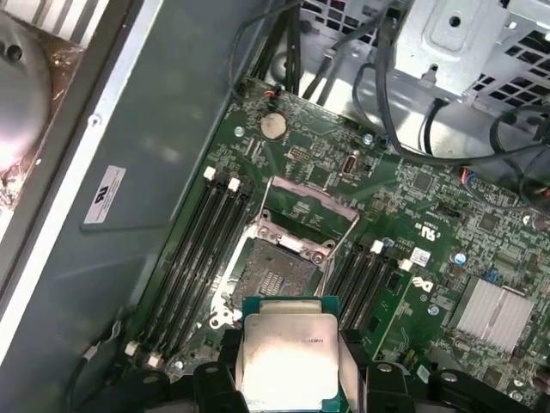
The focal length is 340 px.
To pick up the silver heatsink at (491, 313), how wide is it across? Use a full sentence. To grasp the silver heatsink at (491, 313), the gripper must open about 4.9 centimeters.
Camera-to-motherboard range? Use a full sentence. Seen from the camera, the motherboard lies at a depth of 26.7 centimeters.
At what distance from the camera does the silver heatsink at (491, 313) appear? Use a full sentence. As far as I can tell, the silver heatsink at (491, 313) is 24.9 centimeters from the camera.
